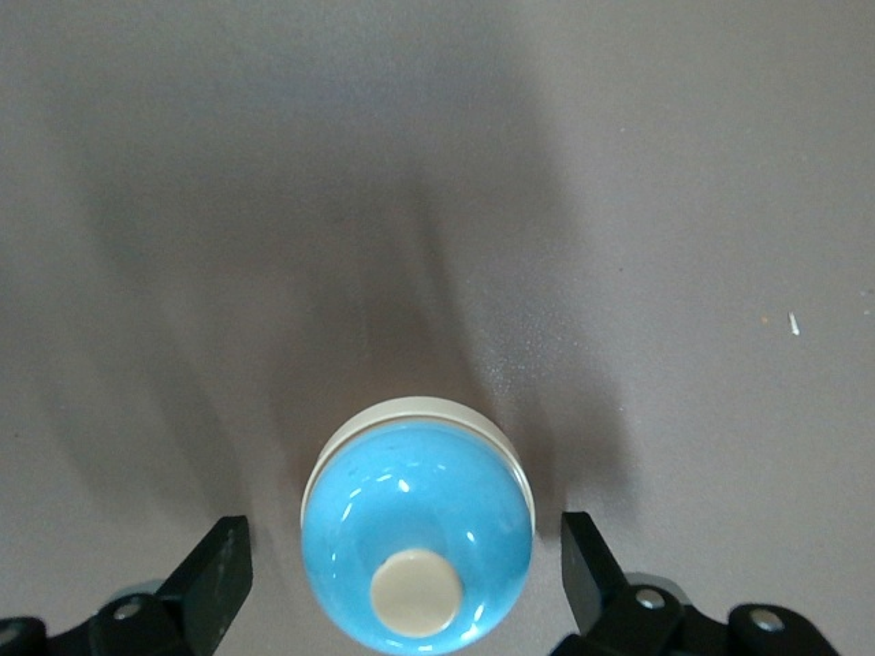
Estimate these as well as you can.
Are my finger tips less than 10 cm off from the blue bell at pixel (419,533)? Yep
